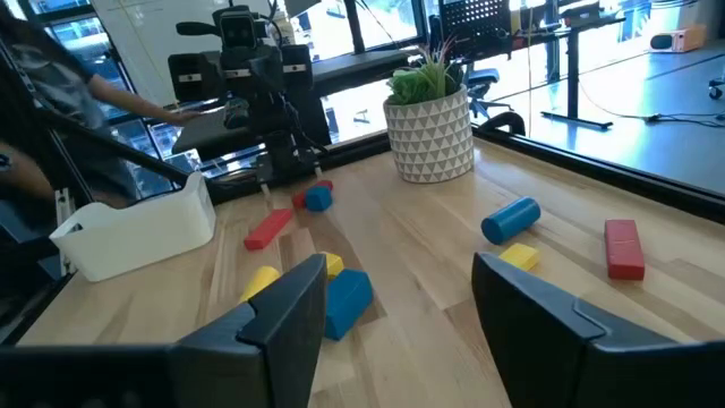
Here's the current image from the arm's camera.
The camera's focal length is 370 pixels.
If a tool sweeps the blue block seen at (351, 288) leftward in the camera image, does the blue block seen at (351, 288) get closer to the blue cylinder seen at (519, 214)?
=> no
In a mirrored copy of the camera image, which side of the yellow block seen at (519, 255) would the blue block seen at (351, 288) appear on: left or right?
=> right
